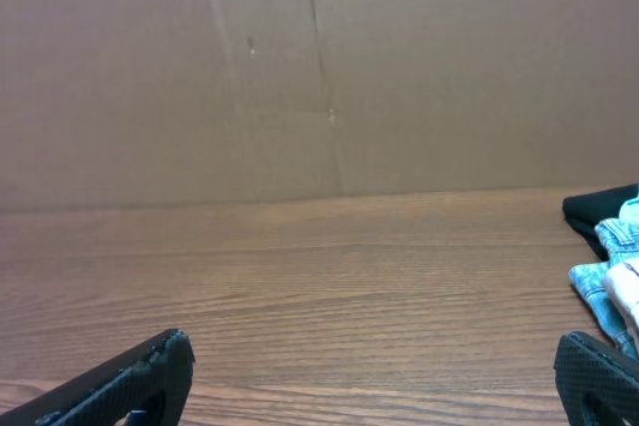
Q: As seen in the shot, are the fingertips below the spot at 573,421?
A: no
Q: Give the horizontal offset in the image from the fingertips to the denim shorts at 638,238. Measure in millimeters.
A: right: 251
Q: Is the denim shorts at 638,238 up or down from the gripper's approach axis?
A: down
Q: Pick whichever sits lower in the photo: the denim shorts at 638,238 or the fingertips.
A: the fingertips
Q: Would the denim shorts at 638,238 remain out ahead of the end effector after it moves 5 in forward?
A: yes
